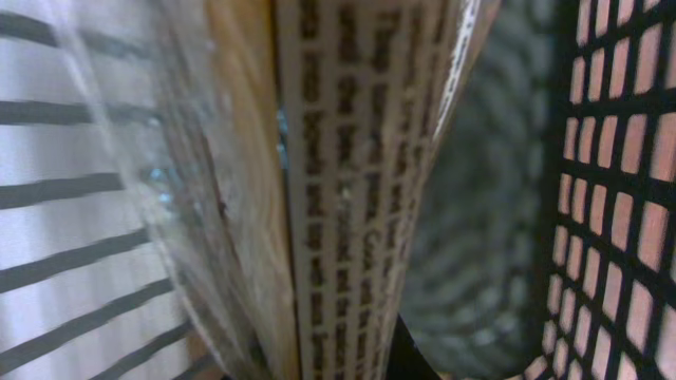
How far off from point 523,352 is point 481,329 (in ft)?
0.118

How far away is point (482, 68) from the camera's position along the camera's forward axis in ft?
0.866

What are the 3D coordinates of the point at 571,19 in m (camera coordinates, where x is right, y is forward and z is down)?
(0.163, 0.238, -0.120)

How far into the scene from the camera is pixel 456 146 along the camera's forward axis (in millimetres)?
280

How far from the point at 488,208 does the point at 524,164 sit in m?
0.044

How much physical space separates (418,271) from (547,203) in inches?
4.68

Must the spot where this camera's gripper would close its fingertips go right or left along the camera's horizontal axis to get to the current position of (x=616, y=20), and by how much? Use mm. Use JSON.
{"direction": "right", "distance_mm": 171}

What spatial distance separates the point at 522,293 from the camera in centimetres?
28.0

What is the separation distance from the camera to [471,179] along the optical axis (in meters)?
0.281

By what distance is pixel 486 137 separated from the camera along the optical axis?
27.1cm

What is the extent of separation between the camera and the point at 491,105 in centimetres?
26.6

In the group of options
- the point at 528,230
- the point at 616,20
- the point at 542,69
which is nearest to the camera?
the point at 616,20

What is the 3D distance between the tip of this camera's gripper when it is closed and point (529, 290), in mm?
244

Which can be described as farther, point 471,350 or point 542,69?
point 471,350

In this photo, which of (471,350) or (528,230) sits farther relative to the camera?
(471,350)

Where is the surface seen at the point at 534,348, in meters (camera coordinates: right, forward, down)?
(0.162, 0.281, 0.131)

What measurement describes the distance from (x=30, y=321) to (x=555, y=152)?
1.325 ft

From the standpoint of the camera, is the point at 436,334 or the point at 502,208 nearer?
the point at 502,208

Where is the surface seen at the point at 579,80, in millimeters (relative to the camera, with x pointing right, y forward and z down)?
(169, 239, -77)

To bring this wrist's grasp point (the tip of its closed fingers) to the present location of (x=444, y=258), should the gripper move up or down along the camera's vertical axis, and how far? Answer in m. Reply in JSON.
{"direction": "down", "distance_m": 0.025}

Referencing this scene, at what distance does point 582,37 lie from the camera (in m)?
0.233

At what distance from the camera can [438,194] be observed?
11.50 inches

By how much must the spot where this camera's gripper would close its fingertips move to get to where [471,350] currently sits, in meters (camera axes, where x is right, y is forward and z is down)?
(0.116, 0.201, 0.106)

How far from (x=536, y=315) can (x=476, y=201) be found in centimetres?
10.4

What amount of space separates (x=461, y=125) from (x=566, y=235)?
0.115m

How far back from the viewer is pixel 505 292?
0.934 feet

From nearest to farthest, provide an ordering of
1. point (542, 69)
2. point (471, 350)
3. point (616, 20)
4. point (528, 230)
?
1. point (616, 20)
2. point (542, 69)
3. point (528, 230)
4. point (471, 350)
